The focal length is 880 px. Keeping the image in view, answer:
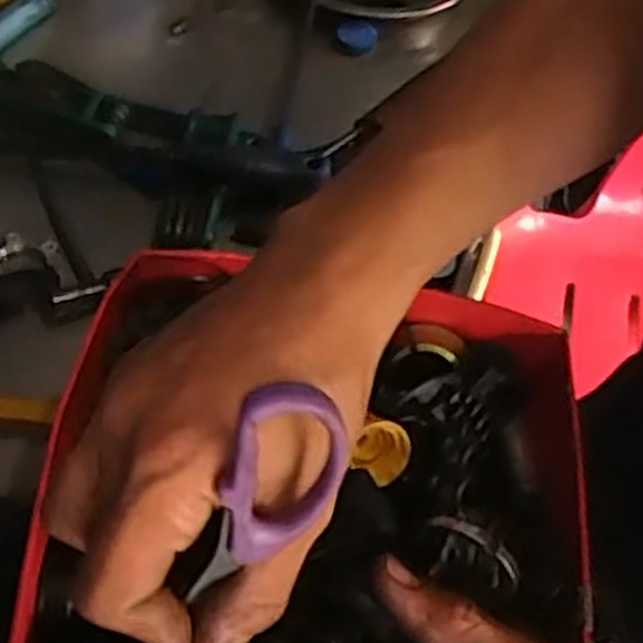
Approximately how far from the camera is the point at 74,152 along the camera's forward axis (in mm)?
552

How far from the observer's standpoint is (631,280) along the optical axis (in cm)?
114.1

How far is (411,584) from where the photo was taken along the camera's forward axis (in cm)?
29.9

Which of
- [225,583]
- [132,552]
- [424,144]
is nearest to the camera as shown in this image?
[132,552]

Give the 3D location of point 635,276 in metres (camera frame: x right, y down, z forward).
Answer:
(0.384, -0.057, 1.138)

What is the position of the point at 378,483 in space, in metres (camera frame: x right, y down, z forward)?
(0.022, 0.063, 0.356)

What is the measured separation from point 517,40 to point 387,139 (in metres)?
0.064

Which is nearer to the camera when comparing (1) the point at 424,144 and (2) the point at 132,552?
(2) the point at 132,552

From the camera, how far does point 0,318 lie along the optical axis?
19.31 inches

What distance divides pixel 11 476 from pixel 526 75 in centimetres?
32.2

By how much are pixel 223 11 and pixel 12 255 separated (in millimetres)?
277

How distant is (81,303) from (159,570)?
0.270 metres

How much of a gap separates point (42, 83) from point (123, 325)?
280mm

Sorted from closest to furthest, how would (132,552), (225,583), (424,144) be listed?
(132,552) → (225,583) → (424,144)

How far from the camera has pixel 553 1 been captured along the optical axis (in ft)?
1.118

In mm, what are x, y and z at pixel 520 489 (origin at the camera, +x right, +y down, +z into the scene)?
(83, 71, 390)

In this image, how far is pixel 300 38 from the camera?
2.158ft

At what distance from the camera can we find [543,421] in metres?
0.417

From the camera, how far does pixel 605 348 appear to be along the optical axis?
1153 millimetres

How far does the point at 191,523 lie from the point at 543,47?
21.5 centimetres

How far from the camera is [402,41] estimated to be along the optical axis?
26.17 inches

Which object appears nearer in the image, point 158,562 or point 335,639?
point 158,562
